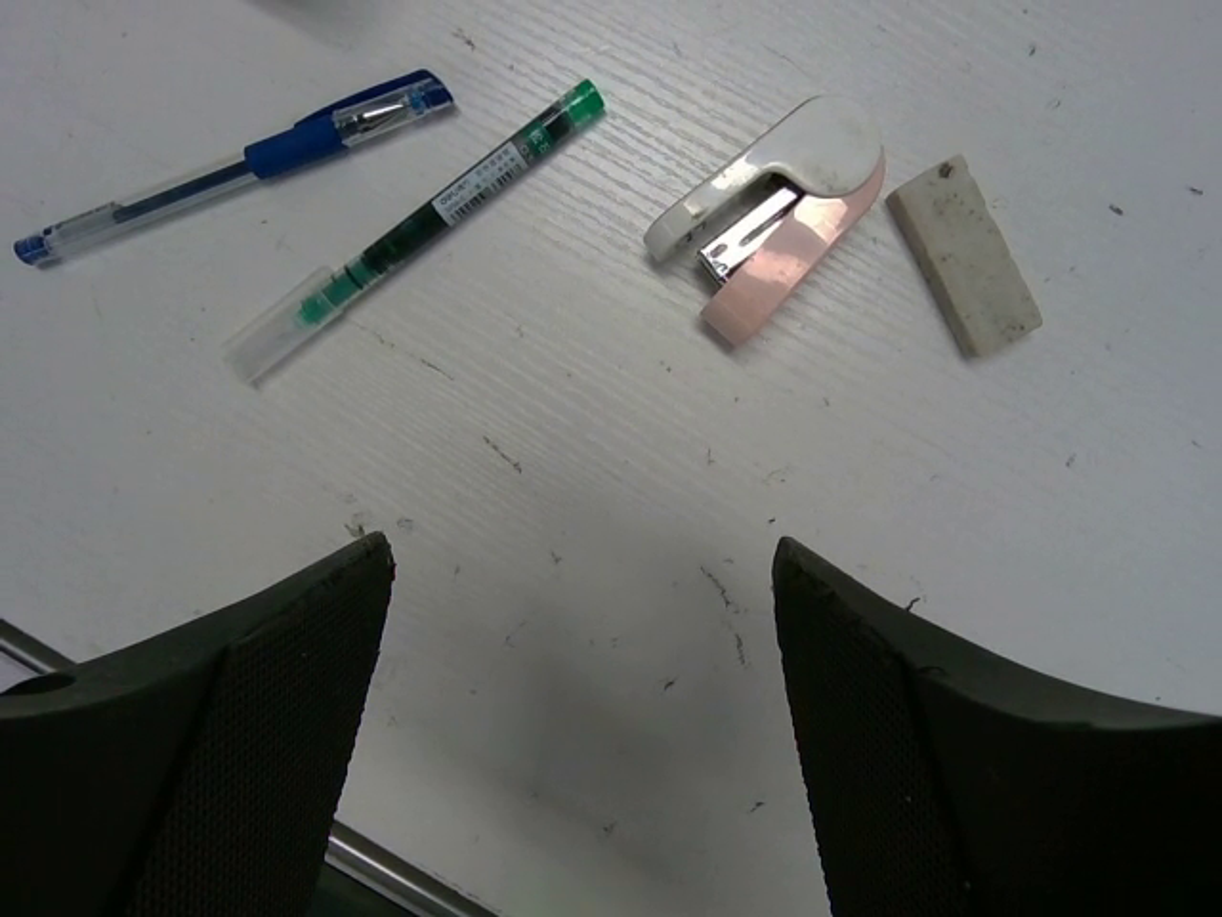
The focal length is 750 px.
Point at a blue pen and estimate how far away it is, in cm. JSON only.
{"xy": [396, 104], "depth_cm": 22.1}
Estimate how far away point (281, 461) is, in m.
0.245
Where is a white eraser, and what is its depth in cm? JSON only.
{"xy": [940, 211], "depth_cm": 20.8}
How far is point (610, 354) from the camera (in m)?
0.232
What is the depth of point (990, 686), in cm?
7.8
